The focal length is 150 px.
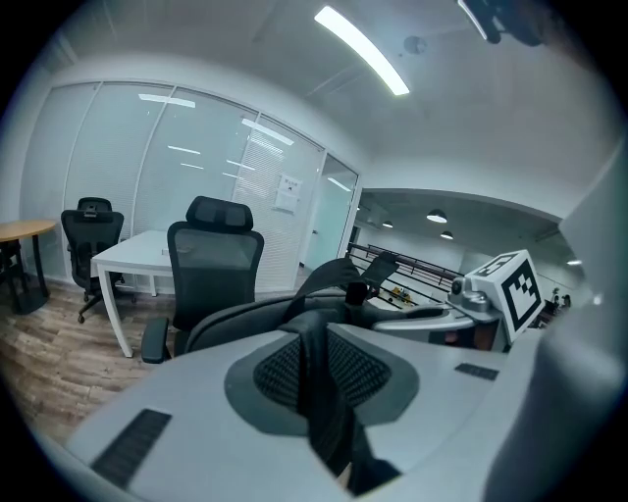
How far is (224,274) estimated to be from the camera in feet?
2.373

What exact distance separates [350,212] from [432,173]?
1.471 m

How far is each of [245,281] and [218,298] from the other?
179 mm

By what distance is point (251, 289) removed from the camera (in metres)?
0.826

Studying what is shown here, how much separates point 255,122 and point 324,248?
2.286 m

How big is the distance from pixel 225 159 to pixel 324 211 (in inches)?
73.53

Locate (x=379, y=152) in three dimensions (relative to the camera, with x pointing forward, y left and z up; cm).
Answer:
(240.1, -124.7, 190.5)

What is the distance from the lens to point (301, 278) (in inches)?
106.79

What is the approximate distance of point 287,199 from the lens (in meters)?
1.884

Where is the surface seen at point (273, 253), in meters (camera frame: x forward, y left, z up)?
(1.992, 0.564, -0.030)

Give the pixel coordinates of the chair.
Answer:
[212, 264]

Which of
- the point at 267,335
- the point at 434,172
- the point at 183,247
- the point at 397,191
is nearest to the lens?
the point at 267,335

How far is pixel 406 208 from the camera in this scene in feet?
13.104

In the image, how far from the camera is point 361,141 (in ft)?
7.591

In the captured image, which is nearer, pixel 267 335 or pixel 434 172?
pixel 267 335

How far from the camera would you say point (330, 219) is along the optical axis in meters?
2.747

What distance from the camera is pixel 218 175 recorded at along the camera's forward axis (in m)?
1.339

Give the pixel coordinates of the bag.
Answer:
(245, 319)

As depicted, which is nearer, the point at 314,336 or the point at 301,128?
the point at 314,336
